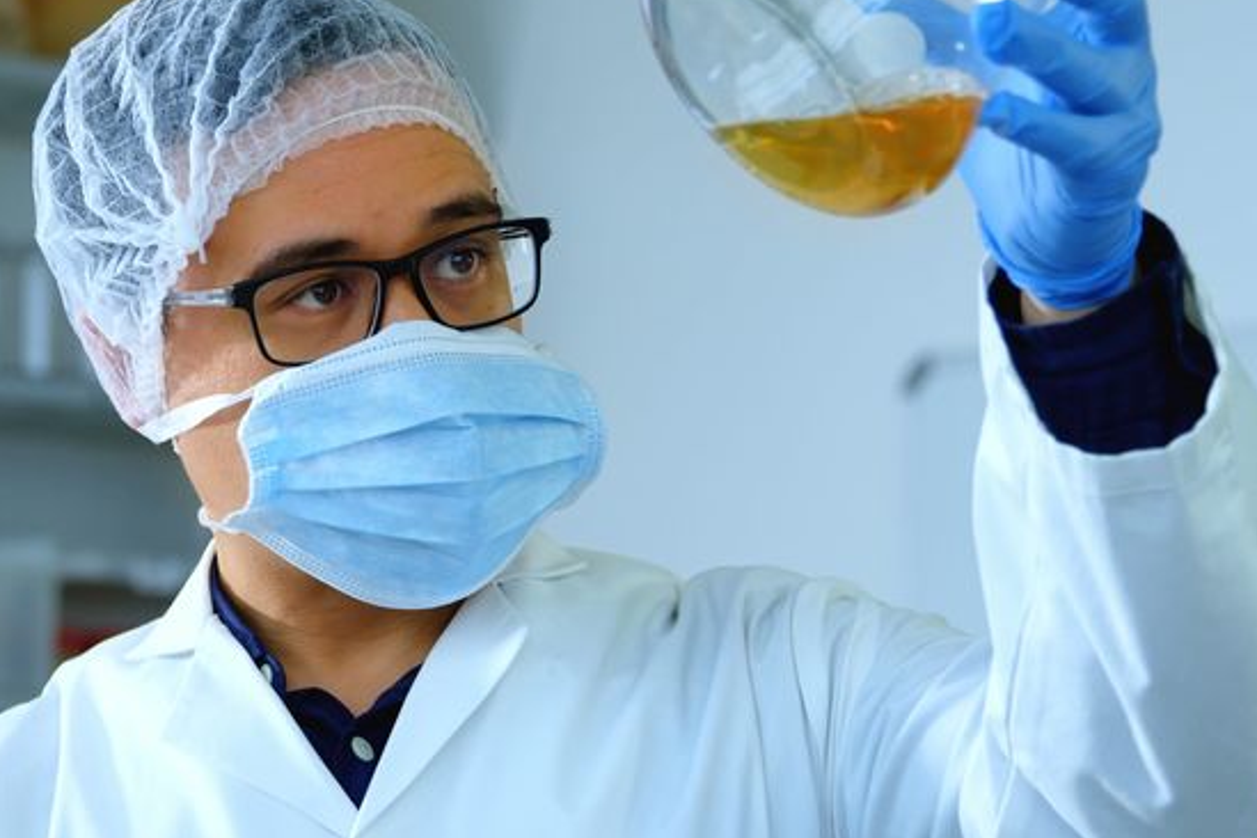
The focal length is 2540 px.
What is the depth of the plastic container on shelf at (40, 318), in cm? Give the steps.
Edge pixels: (36, 258), (38, 379)
Real size ≈ 17.8 cm
Size in pixels = √((38 - 36)² + (379 - 258)²) = 121 px
Distance = focal length · real size / size in pixels = 2540 · 17.8 / 121 = 373.7 cm
